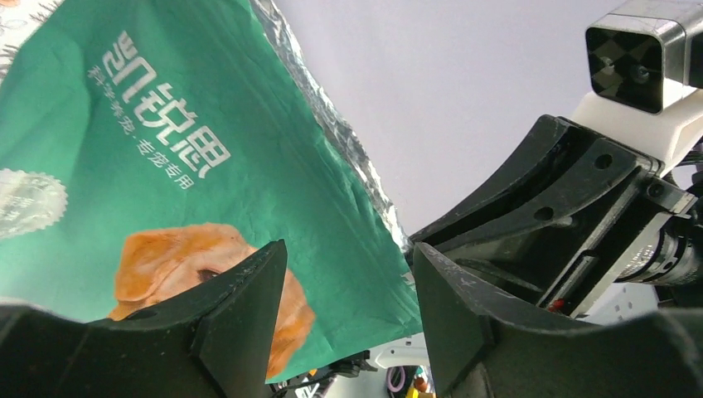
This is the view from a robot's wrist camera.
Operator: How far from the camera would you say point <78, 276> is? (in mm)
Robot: 183
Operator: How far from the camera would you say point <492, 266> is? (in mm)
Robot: 179
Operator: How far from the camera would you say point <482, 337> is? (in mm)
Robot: 69
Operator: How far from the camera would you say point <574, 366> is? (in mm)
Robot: 46
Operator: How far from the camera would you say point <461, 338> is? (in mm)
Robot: 82
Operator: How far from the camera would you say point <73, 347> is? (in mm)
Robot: 42
